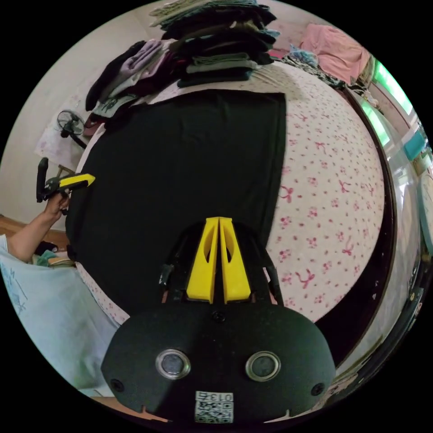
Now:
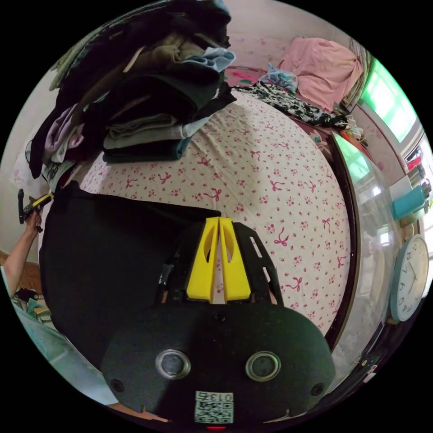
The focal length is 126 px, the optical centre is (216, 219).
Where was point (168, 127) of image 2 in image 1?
[244, 59]
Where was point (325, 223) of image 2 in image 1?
[351, 121]
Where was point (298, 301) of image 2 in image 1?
[352, 152]
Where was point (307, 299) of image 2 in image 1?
[357, 154]
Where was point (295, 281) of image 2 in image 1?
[344, 138]
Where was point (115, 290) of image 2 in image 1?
[199, 137]
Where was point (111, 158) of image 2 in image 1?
[187, 82]
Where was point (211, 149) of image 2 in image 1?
[268, 79]
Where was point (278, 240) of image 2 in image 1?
[324, 115]
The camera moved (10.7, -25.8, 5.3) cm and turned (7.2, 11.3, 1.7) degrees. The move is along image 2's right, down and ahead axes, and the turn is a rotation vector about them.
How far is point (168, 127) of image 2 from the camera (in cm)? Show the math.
Same point in image 1: (244, 59)
Lens distortion: too large to triangulate
Depth ≈ 17.3 cm
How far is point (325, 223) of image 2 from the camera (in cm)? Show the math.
Same point in image 1: (351, 121)
Lens distortion: too large to triangulate
Depth ≈ 18.9 cm
